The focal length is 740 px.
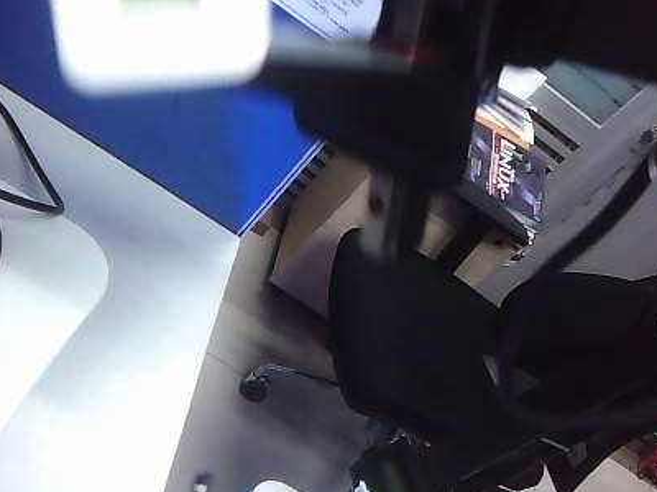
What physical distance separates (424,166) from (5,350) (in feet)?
1.31

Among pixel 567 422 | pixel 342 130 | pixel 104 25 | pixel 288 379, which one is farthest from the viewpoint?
pixel 288 379

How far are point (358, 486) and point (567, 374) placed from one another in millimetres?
174

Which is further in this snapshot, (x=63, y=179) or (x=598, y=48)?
(x=63, y=179)

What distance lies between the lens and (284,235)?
210.5cm

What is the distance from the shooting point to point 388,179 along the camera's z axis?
0.624 ft

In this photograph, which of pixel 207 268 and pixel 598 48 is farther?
pixel 207 268

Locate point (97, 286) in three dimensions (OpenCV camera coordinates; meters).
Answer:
(-0.181, 0.032, 0.574)

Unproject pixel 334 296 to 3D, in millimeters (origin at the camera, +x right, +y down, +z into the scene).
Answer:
(11, 103, 1538)

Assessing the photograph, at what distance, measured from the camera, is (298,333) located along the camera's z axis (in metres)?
2.00

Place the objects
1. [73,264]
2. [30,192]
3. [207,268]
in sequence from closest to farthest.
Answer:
[73,264] → [30,192] → [207,268]

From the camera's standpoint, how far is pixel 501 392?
1.757 ft

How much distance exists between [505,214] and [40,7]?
1.21 meters

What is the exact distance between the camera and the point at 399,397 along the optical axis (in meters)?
1.36

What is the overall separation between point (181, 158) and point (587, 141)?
62.92 inches

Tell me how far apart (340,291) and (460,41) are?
1347 mm

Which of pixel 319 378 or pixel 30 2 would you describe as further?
pixel 319 378

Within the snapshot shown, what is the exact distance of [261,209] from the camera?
80.2 centimetres

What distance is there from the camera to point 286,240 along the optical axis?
2.07 meters

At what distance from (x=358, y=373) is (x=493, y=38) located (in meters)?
1.23

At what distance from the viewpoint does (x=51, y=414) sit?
0.54 m

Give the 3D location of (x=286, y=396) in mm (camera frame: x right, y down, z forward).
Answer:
(-102, 364, 1817)

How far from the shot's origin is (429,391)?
1.41 metres
